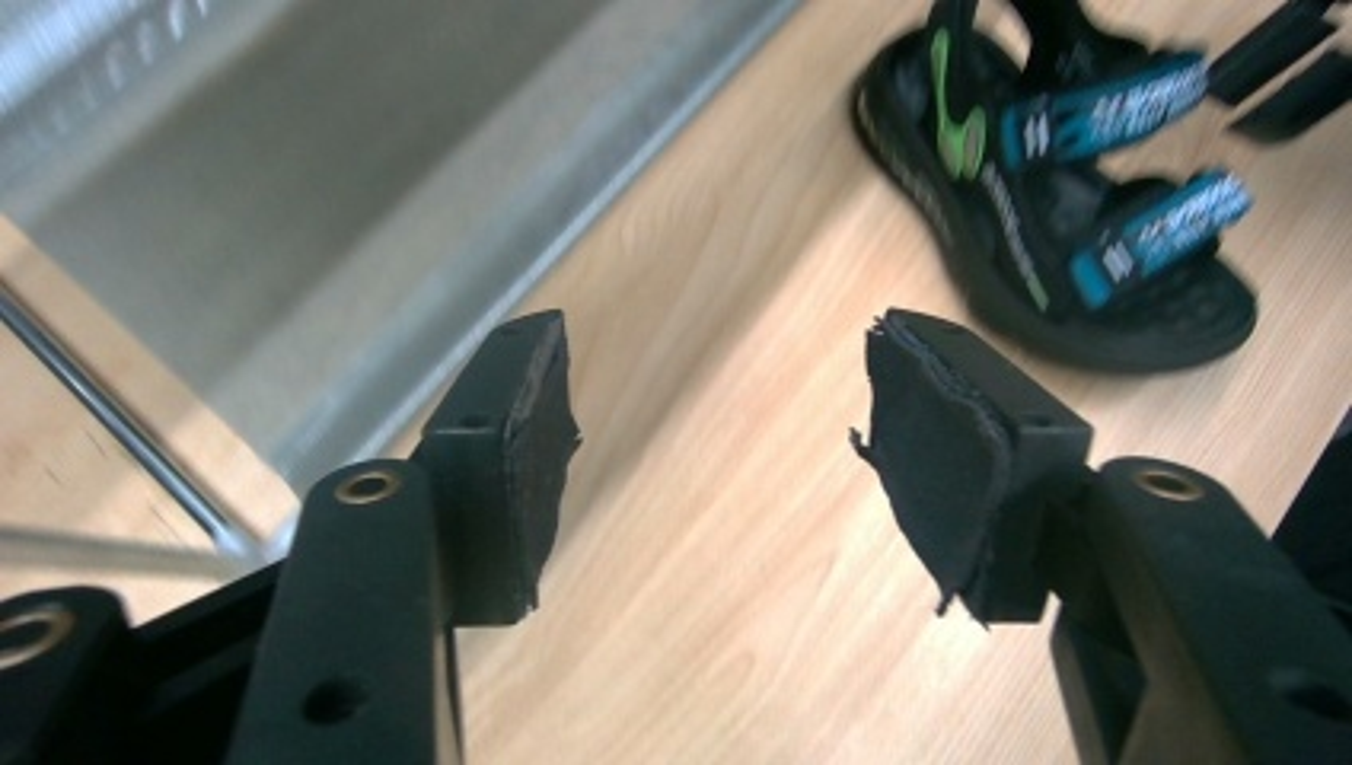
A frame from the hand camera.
(1) distance from the sandal at pixel x=1085, y=269 to the blue strap at pixel x=1162, y=234? I need it in inches. Round it. Digits only.
Solution: 1
(2) please estimate depth for the sandal
I need it in inches. Round it. Digits only.
Solution: 10
(3) How far into the scene is the blue strap at pixel x=1162, y=234, counting from the camera? I need it in inches. Round it. Digits only.
Solution: 9
